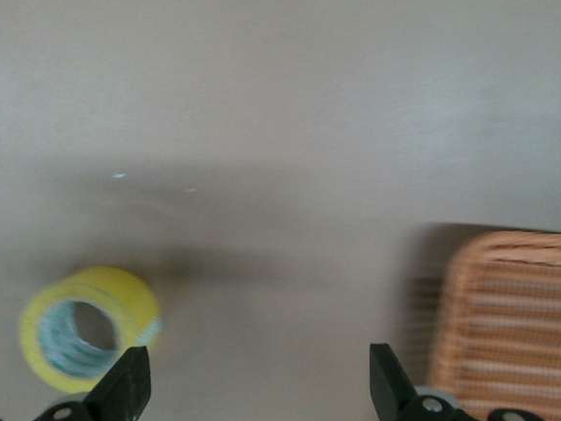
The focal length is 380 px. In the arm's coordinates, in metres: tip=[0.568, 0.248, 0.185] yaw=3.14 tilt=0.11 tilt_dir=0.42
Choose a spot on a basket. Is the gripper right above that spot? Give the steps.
Basket: pixel (515, 311)
Where the gripper would land: (289, 250)
Gap right in the picture ≈ 0.199 m
Gap up in the picture ≈ -0.054 m
Picture right, in the arm's axes = (cos(yaw), sin(yaw)) = (cos(3.14), sin(3.14)) = (-1.000, 0.002)
Picture up, in the arm's axes = (-sin(yaw), cos(yaw)) = (-0.002, -1.000)
Move = gap right × picture right + gap up × picture up = 0.199 × (-1.000, 0.002) + (-0.054) × (-0.002, -1.000) = (-0.199, 0.054) m
Goal = tip + move = (0.568, 0.248) + (-0.199, 0.054) = (0.369, 0.302) m
Length of the move = √((-0.199)² + 0.054²) = 0.206 m
Lined up (within 0.02 m)? 0.206 ≥ 0.02, so no
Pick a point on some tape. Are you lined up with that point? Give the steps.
Tape: pixel (89, 325)
Where the gripper would land: (289, 250)
Gap right in the picture ≈ -0.185 m
Gap up in the picture ≈ -0.067 m
Picture right, in the arm's axes = (cos(yaw), sin(yaw)) = (cos(3.14), sin(3.14)) = (-1.000, 0.002)
Picture up, in the arm's axes = (-sin(yaw), cos(yaw)) = (-0.002, -1.000)
Move = gap right × picture right + gap up × picture up = -0.185 × (-1.000, 0.002) + (-0.067) × (-0.002, -1.000) = (0.185, 0.067) m
Goal = tip + move = (0.568, 0.248) + (0.185, 0.067) = (0.753, 0.315) m
Length of the move = √(0.185² + 0.067²) = 0.197 m
Lined up (within 0.02 m)? 0.197 ≥ 0.02, so no
